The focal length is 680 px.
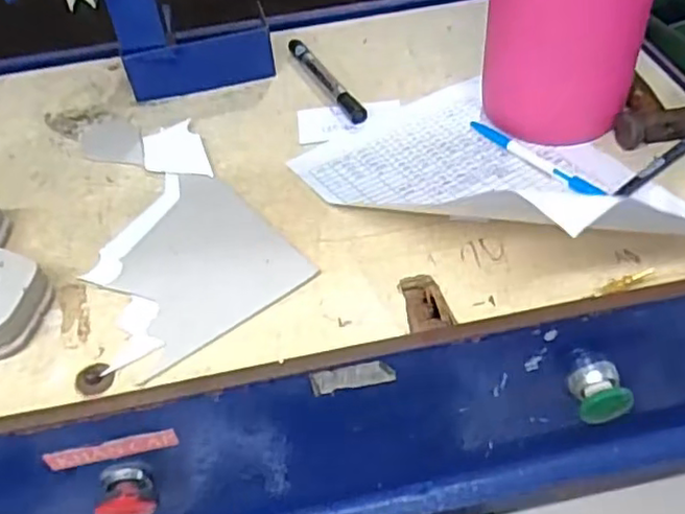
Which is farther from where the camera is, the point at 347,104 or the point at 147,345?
the point at 347,104

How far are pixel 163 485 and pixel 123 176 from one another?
0.820 feet

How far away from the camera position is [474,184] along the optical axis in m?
0.532

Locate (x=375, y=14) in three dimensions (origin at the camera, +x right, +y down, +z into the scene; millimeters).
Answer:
(36, -264, 744)

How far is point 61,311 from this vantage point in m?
0.466

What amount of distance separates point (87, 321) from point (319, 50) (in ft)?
1.222

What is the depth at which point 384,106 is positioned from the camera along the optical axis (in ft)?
2.012

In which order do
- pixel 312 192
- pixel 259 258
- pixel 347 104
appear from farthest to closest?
pixel 347 104, pixel 312 192, pixel 259 258

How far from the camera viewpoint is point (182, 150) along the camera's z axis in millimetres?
577

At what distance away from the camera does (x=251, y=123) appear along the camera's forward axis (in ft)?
1.979

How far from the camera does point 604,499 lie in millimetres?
642

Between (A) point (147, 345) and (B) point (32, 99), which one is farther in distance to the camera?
(B) point (32, 99)

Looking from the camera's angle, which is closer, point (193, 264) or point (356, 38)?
point (193, 264)

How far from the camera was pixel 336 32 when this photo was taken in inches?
28.24

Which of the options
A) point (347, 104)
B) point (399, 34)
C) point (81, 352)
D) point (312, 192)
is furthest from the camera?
point (399, 34)

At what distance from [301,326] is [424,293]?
0.291 feet

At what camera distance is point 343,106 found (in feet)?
1.985

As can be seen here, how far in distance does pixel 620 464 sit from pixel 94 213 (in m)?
0.477

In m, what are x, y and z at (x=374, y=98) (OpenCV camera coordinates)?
(0.029, -0.144, 0.623)

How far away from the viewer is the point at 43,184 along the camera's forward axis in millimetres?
563

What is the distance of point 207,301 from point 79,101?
303 millimetres

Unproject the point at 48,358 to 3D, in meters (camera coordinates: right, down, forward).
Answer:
(-0.189, 0.065, 0.439)

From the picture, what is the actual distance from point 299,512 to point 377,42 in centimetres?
45.5
